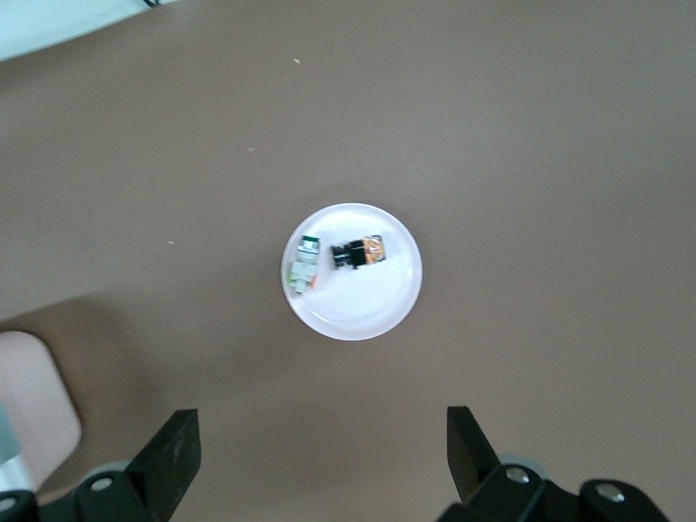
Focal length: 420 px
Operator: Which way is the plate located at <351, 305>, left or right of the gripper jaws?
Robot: Right.
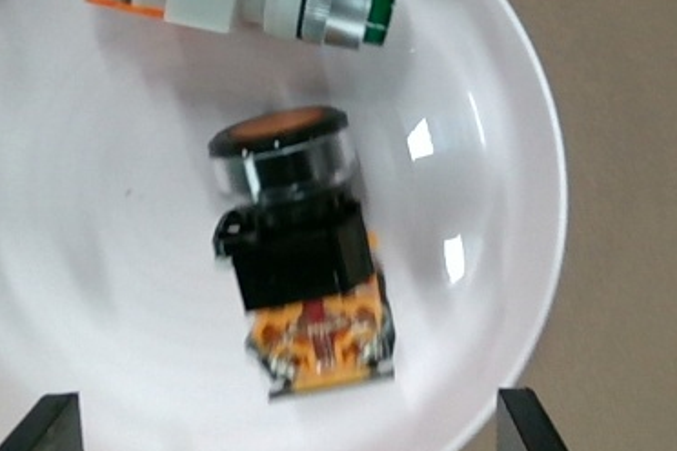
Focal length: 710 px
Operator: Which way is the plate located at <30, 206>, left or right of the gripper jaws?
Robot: Left.
